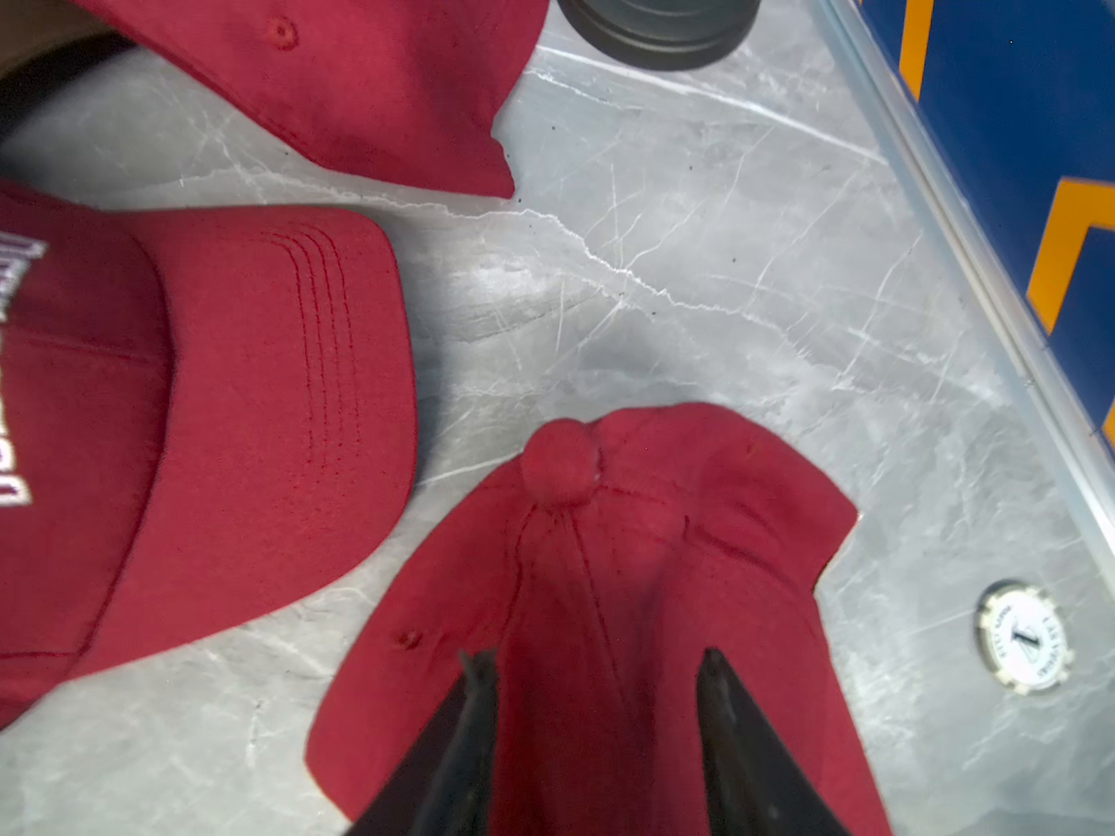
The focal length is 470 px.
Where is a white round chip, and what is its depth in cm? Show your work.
Location: (1024, 637)
Edge pixels: (980, 649), (1063, 623)
Apparent size = √((1063 - 980)² + (649 - 623)²) = 87 px
Actual size ≈ 3.8 cm
Depth = focal length × actual size / apparent size = 470 × 3.8 / 87 = 20.5 cm
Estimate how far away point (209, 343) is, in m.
0.158
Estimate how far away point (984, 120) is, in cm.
28.4
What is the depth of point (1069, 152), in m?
0.250
